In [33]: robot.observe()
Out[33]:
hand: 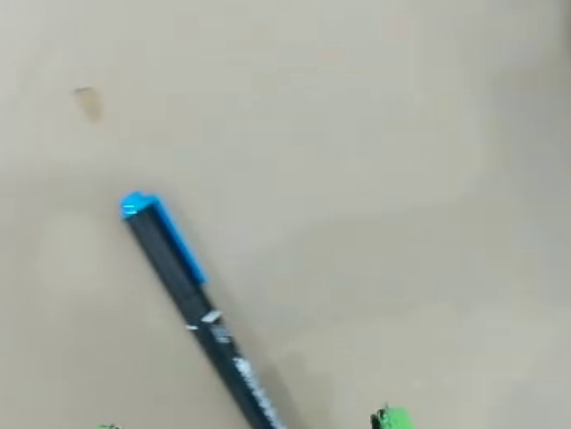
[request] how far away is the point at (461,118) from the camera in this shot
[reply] about 0.216 m
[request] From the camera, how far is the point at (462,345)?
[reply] about 0.217 m
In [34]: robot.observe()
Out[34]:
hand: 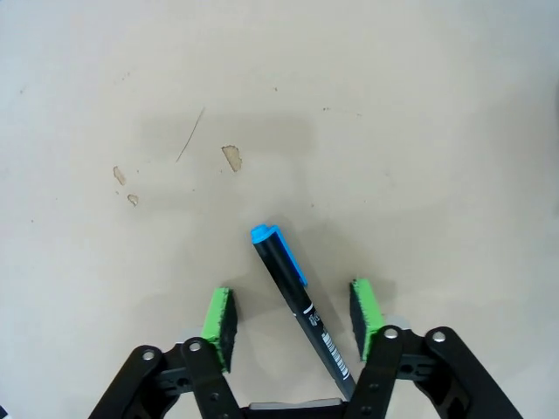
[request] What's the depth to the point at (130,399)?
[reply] about 0.075 m
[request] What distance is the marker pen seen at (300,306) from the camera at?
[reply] about 0.145 m
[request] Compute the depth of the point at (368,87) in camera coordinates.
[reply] about 0.133 m
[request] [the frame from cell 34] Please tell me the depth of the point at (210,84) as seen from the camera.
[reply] about 0.134 m
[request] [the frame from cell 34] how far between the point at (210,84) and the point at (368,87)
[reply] about 0.072 m
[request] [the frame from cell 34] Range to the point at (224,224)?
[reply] about 0.147 m
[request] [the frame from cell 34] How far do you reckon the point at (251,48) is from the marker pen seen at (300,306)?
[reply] about 0.122 m
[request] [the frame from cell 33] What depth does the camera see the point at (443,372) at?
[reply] about 0.215 m
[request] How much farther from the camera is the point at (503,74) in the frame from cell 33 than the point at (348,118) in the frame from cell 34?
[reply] 0.084 m
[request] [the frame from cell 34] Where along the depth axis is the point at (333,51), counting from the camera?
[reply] about 0.130 m
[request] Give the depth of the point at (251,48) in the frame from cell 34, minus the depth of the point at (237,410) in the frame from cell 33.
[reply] -0.066 m
